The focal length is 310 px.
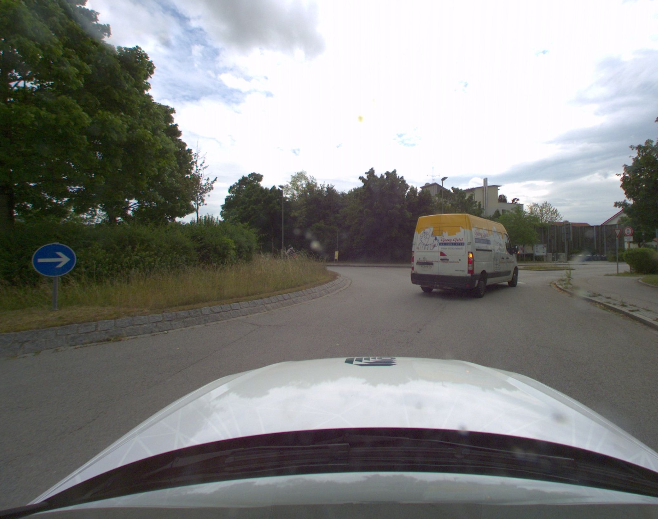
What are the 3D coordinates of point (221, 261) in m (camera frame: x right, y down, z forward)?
(-3.72, 0.05, 11.63)

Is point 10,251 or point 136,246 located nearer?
point 10,251

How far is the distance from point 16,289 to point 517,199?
202 feet

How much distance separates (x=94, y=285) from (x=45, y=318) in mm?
2423

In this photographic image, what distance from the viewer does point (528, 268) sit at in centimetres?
2177

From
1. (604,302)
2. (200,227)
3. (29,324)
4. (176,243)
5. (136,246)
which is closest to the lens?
(29,324)

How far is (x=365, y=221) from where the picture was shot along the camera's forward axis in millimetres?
32836

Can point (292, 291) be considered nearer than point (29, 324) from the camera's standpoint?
No

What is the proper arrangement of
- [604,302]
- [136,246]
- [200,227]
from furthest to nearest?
1. [200,227]
2. [136,246]
3. [604,302]

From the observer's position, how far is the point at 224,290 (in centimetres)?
766

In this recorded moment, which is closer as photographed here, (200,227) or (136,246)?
(136,246)

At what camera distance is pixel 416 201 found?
3033 cm

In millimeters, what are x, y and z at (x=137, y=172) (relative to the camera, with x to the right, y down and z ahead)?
(-5204, -2409, 9161)

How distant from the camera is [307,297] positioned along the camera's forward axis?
341 inches

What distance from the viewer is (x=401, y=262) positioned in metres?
30.9

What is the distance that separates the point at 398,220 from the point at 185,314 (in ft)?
80.9

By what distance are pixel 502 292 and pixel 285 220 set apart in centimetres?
3134

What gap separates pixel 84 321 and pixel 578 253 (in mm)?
55530

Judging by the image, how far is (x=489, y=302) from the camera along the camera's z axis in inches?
312

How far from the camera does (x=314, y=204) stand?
3741 cm

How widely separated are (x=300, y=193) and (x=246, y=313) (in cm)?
3217

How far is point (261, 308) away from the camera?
727 cm

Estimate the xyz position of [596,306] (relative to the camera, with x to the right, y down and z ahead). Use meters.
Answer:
(6.90, 1.21, 7.31)
